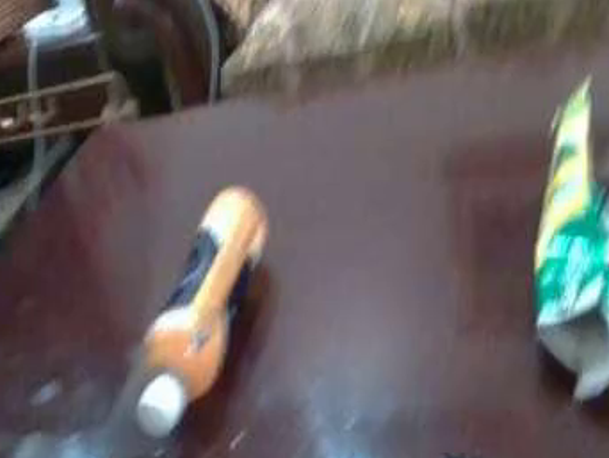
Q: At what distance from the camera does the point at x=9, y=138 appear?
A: Around 165.2 centimeters.
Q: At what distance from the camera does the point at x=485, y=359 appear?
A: Around 44.4 centimeters.
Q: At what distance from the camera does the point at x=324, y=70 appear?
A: Around 124.9 centimeters.
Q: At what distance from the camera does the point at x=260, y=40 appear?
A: Around 131.3 centimeters.
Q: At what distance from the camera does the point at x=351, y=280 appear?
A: Around 54.8 centimeters.
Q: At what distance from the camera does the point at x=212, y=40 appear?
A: Around 133.7 centimeters.
